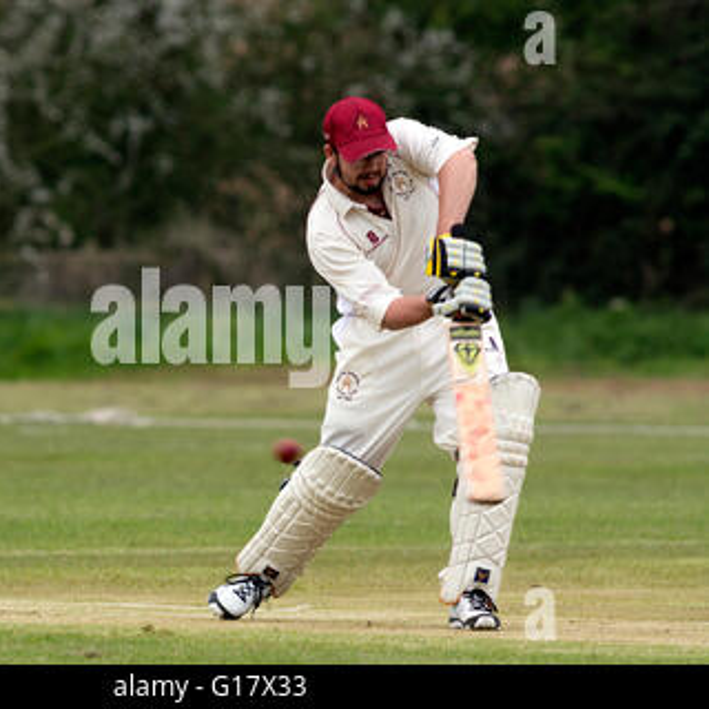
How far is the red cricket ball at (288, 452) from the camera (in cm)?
1949.2
